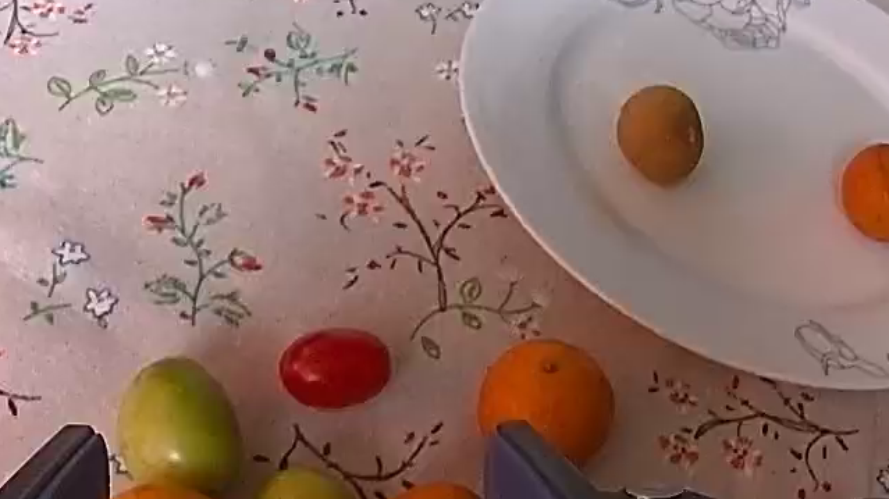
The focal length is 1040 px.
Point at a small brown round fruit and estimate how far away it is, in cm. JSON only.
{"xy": [657, 129], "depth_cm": 29.3}
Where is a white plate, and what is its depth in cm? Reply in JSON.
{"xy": [742, 262], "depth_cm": 28.5}
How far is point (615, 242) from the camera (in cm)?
28.0
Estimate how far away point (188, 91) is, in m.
0.327
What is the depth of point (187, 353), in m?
0.258
